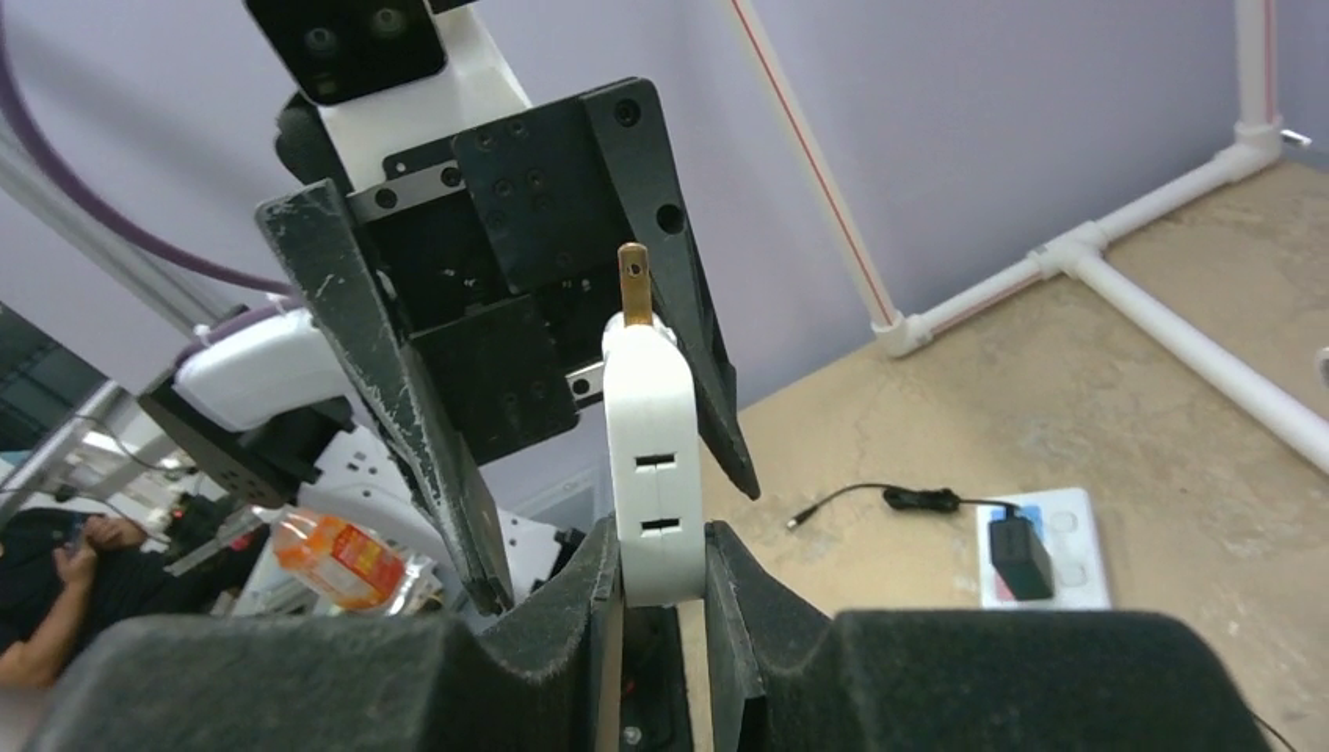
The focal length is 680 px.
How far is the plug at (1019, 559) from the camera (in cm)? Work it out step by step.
Actual size: about 3.6 cm
Edges: (997, 571), (1044, 548)
Size in the image = sqrt((1044 - 997)^2 + (571 - 548)^2) = 52 px
Distance = focal length * actual size / size in the image = 680 * 3.6 / 52 = 47.1 cm
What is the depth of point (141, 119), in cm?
60.1
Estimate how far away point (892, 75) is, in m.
0.642
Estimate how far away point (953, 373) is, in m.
0.677
